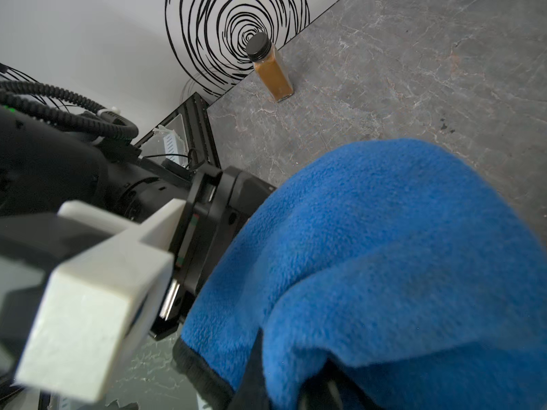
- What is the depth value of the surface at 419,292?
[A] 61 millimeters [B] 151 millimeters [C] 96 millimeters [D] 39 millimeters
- A
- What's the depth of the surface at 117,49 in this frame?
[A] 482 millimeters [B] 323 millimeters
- A
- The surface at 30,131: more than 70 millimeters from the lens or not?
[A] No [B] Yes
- B
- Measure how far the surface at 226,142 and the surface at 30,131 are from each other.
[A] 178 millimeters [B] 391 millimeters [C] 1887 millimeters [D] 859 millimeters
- B
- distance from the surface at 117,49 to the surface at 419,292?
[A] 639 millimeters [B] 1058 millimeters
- A
